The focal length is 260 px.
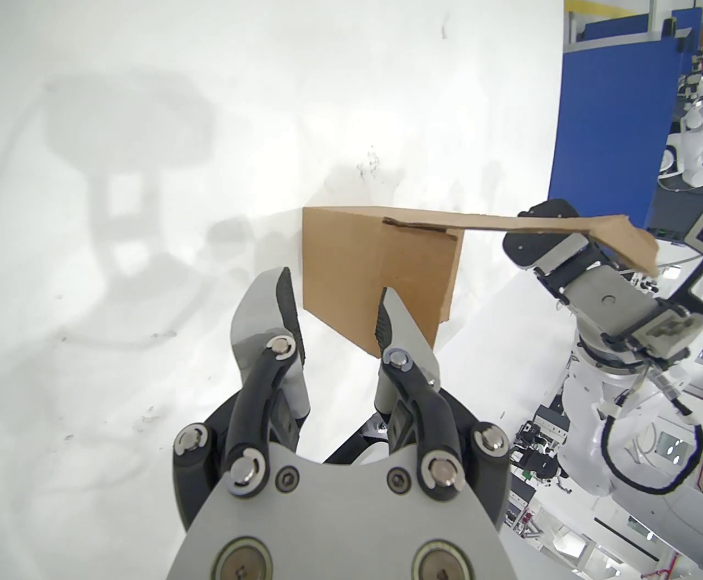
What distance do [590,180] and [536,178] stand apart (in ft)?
2.022

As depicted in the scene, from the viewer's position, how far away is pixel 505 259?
434 millimetres

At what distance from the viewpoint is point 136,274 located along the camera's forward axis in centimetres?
13.9

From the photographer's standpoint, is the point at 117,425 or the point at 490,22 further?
the point at 490,22

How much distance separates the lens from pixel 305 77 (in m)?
0.158

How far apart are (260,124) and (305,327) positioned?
14.8 cm

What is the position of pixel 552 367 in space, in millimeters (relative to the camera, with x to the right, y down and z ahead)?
(4062, 1369, 4902)

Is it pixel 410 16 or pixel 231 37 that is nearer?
pixel 231 37

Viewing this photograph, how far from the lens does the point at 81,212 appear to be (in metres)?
0.117

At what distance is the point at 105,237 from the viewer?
4.95 inches

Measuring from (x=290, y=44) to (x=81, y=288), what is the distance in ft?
0.582

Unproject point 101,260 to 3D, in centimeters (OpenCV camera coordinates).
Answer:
(-12.2, -1.9, 12.8)

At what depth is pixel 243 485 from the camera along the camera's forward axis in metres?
0.054

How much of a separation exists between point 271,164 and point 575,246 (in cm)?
23.4

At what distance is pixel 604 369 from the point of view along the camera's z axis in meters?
0.220

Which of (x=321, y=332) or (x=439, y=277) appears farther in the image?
(x=321, y=332)

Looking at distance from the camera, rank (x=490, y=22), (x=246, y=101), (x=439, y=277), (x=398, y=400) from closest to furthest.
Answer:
(x=398, y=400)
(x=439, y=277)
(x=246, y=101)
(x=490, y=22)

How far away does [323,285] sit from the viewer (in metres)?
0.184

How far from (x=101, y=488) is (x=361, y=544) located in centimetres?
21.7

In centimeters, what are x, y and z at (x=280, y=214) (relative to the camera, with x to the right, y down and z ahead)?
(-4.2, -5.6, 17.8)

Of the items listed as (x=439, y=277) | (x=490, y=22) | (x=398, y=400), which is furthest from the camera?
(x=490, y=22)

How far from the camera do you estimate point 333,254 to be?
167mm

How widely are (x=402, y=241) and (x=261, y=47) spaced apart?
0.444ft
